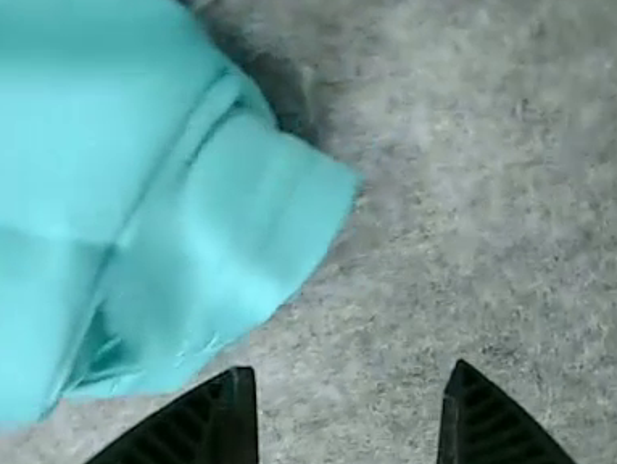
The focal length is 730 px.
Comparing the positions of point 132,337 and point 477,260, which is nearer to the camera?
point 132,337

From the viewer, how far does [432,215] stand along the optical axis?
0.185 metres

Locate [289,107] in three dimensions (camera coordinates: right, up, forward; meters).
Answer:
(-0.004, 0.029, 0.170)

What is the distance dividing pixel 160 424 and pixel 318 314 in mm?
86

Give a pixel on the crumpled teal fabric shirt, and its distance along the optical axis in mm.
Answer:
(28,166), 119 mm

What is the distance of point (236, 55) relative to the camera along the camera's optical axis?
0.164 m

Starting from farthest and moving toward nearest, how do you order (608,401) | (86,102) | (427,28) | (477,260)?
(608,401) > (477,260) > (427,28) > (86,102)

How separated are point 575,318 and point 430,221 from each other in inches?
2.22

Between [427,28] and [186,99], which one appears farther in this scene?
[427,28]

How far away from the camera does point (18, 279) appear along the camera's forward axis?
11.8cm

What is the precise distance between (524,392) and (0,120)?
16.5 cm

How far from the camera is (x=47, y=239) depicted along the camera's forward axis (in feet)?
0.390

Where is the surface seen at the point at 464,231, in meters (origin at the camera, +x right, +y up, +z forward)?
(0.040, 0.000, 0.189)

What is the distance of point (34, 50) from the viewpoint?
122 millimetres

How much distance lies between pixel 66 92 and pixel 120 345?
0.048 meters

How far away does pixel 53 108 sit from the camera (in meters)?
0.119

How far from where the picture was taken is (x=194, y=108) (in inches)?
4.86

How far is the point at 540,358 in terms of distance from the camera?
0.214 meters
